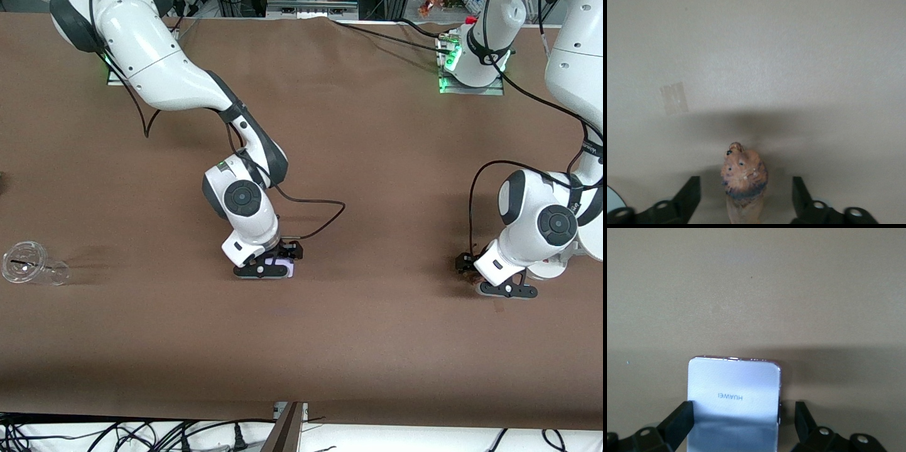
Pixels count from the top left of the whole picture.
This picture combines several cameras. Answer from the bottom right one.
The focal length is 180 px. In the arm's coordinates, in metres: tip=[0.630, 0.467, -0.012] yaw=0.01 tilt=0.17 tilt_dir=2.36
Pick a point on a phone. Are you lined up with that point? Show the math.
Phone: at (733, 396)
Where the gripper would land: (745, 406)
Gap right in the picture ≈ -0.005 m
Gap up in the picture ≈ 0.016 m
Picture right, in the arm's axes = (cos(yaw), sin(yaw)) = (cos(0.01), sin(0.01)) = (1.000, 0.010)
Picture up, in the arm's axes = (-sin(yaw), cos(yaw)) = (-0.010, 1.000)
Move = gap right · picture right + gap up · picture up = -0.005 · (1.000, 0.010) + 0.016 · (-0.010, 1.000) = (-0.005, 0.016) m
New position = tip + move = (0.630, 0.467) + (-0.005, 0.016) = (0.625, 0.483) m
Length of the move = √((-0.005)² + 0.016²) = 0.017 m
Lined up (within 0.02 m)? 0.017 < 0.02, so yes
